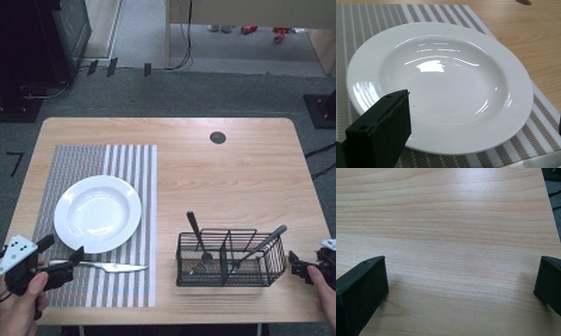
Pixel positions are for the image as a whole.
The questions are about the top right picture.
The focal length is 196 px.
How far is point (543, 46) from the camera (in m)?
0.39
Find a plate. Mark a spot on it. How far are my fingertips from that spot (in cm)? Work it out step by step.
Where the fingertips would meet: pixel (485, 102), depth ≈ 11.4 cm
Plate: pixel (440, 80), depth ≈ 25.7 cm
Forward = object depth - fingertip depth = 25.7 - 11.4 = 14.3 cm
Right of the fingertips ≈ -4.7 cm
Down from the fingertips ≈ -2.0 cm
Distance = sqrt(forward^2 + right^2 + down^2) = sqrt(14.3^2 + (-4.7)^2 + (-2.0)^2) = 15.2 cm
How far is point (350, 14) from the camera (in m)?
0.33
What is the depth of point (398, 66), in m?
0.25
